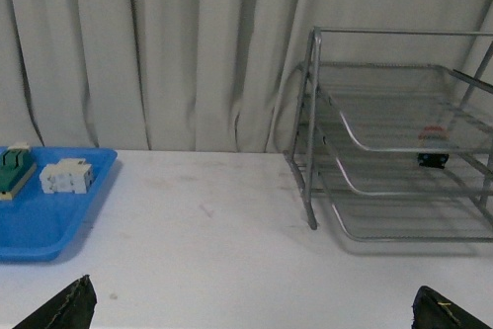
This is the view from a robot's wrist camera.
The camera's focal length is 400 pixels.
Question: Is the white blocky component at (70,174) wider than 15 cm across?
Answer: no

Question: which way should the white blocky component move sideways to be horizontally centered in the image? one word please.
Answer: right

